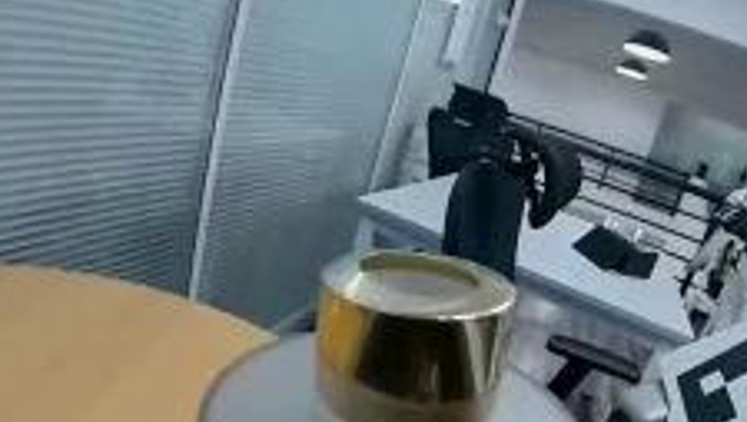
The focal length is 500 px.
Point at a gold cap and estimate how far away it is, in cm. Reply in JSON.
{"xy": [410, 330], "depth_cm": 5.7}
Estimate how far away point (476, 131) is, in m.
2.248
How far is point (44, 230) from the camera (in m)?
0.838
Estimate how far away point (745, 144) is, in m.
3.873
